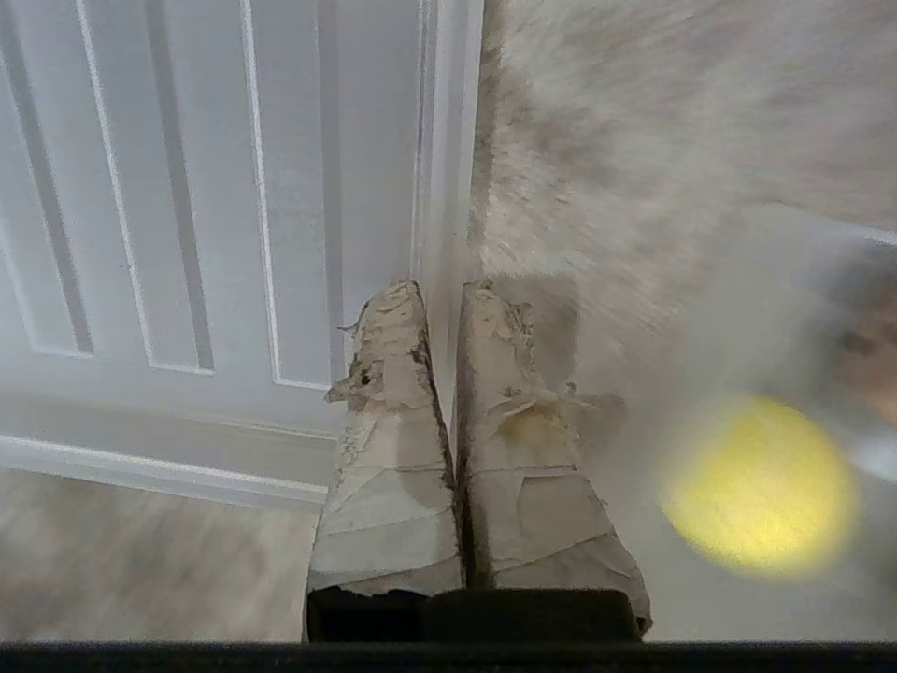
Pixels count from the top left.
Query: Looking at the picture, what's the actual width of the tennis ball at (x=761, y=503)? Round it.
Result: Approximately 6 centimetres.
